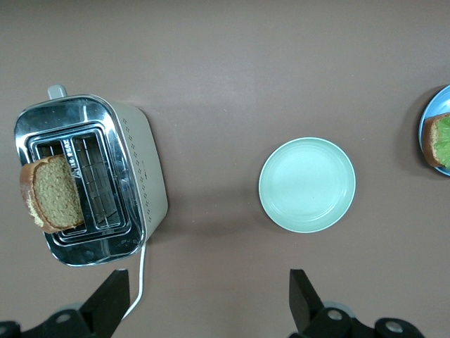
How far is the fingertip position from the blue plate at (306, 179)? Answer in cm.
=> About 44.4 centimetres straight-line.
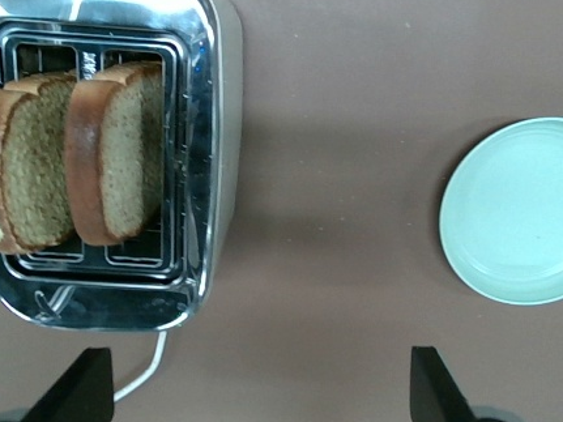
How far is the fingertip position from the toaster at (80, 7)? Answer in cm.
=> About 22.7 centimetres straight-line.
